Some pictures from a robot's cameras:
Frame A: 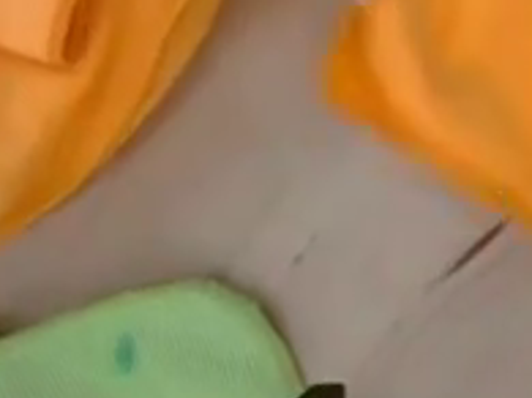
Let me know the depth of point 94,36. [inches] 10.5 inches, roughly.
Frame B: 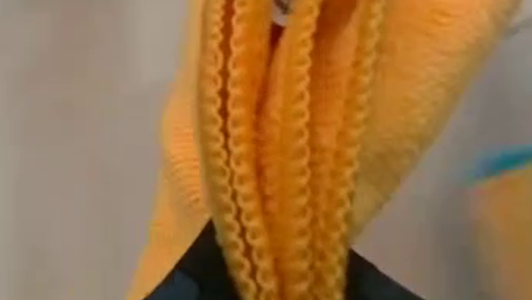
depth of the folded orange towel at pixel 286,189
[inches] It's roughly 3.1 inches from the lens.
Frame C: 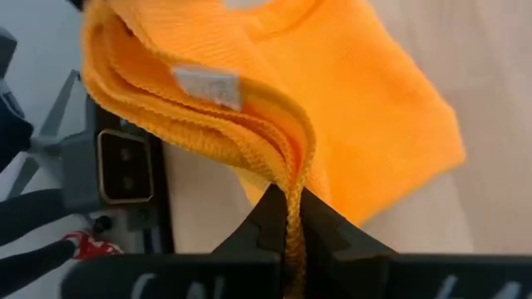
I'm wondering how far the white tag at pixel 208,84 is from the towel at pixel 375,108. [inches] Estimated: 4.8 inches.
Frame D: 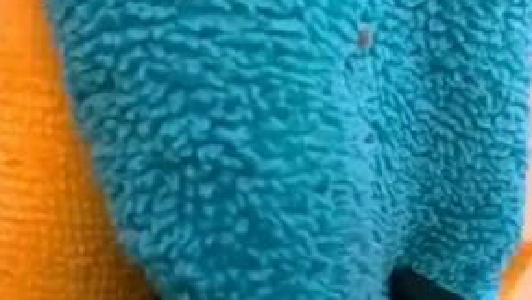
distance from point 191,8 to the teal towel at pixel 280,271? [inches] Around 1.4 inches.
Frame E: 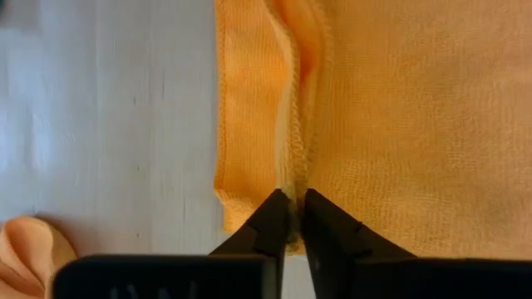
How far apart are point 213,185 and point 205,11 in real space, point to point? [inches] About 4.3 inches apart.
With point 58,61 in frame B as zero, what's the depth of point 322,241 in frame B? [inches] About -10.7 inches.
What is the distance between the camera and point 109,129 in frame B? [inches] Its depth is about 12.8 inches.
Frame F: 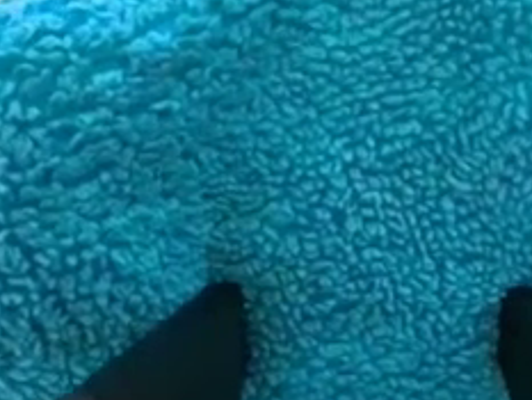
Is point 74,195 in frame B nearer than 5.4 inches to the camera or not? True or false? false
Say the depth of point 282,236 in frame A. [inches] Maybe 10.3 inches.
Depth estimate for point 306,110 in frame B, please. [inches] Approximately 3.3 inches.
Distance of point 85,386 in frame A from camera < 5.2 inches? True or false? false
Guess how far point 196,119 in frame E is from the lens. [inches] Its depth is about 6.7 inches.
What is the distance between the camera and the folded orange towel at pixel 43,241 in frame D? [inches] 3.3 inches.
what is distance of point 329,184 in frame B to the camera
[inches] 3.2 inches.
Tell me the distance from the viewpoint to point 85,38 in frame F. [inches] Approximately 3.6 inches.
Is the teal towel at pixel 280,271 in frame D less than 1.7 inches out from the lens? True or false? false
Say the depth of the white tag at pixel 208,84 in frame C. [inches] The depth is 3.9 inches.
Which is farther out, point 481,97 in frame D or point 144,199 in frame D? Point 481,97 in frame D lies farther out.
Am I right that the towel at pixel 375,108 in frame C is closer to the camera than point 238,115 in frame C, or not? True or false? false
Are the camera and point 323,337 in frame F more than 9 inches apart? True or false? false
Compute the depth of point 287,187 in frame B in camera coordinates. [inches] The camera is 3.1 inches from point 287,187 in frame B.
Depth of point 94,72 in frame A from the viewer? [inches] Roughly 10.6 inches from the viewpoint.
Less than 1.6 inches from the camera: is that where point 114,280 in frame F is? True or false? false
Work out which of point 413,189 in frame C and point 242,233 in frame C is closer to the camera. Point 242,233 in frame C, I think.
